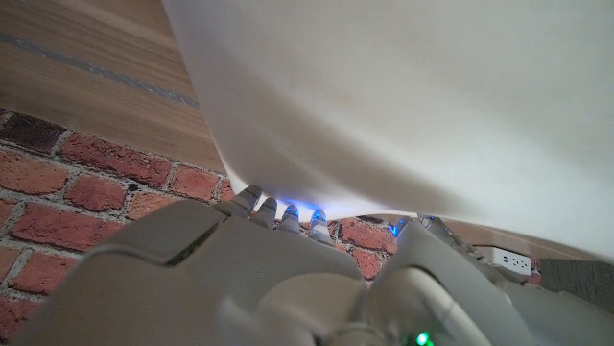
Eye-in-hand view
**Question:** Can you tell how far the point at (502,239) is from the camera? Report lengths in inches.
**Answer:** around 20.2 in

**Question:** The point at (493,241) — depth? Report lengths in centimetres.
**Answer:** around 54.3 cm

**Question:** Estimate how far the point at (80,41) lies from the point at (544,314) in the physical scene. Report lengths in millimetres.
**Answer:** around 387 mm

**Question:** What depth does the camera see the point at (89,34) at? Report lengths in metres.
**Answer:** around 0.179 m

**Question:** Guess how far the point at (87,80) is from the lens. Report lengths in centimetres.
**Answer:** around 24.5 cm

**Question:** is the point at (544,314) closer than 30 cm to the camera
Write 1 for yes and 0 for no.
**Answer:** 1

